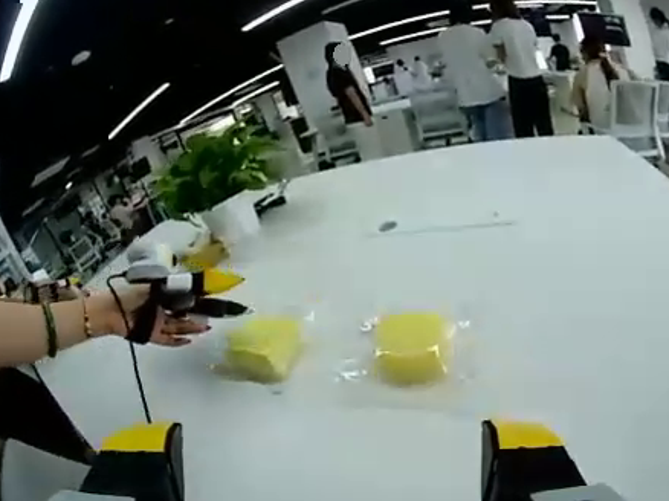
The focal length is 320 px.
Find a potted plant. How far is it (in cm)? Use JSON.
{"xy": [225, 164], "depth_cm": 76.2}
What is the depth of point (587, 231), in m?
0.391
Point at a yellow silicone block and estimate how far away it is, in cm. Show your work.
Pixel: (411, 339)
Edges: (413, 313), (413, 384)
Size in pixels = 384 - 313 = 71 px
True size ~ 7.6 cm
Distance = focal length * true size / size in pixels = 320 * 7.6 / 71 = 34.3 cm
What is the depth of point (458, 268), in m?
0.445
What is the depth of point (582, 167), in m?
0.567
